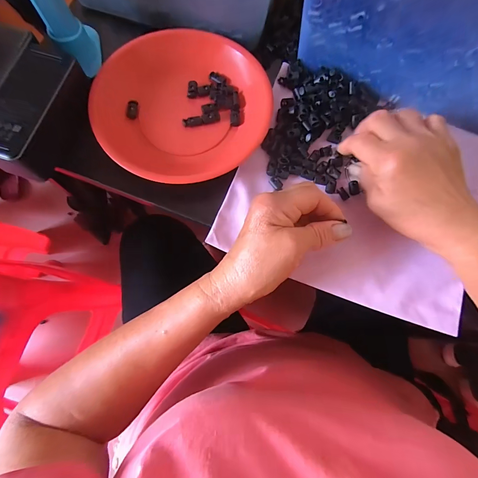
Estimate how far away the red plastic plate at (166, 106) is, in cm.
31.0
